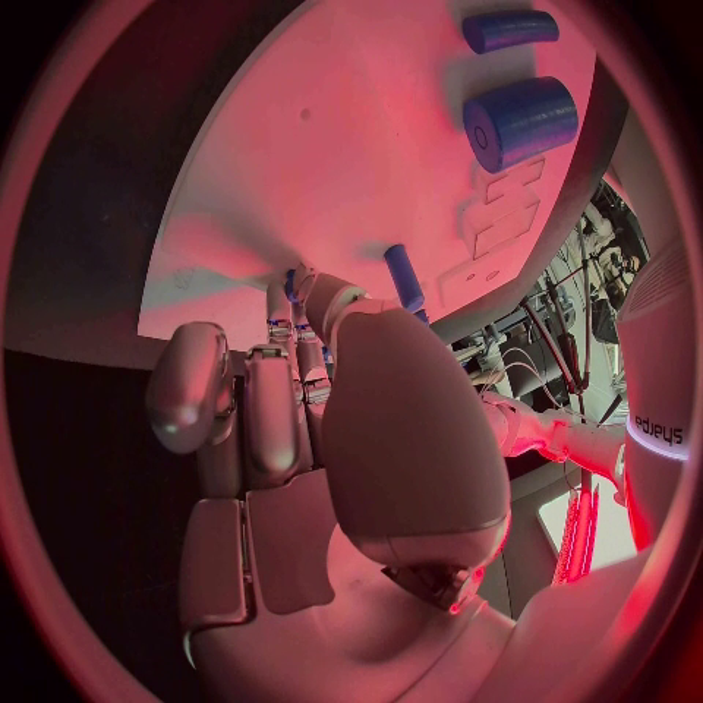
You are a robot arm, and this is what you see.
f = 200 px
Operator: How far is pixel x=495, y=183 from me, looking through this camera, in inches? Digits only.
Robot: 3.7
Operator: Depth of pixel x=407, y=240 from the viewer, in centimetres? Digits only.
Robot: 14.7
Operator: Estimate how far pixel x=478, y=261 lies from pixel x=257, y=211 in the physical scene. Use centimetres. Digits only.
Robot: 22.2
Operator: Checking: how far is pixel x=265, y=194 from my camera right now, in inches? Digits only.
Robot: 3.4
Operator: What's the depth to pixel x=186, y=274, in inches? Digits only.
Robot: 4.2
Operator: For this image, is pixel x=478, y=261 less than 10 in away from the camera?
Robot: Yes
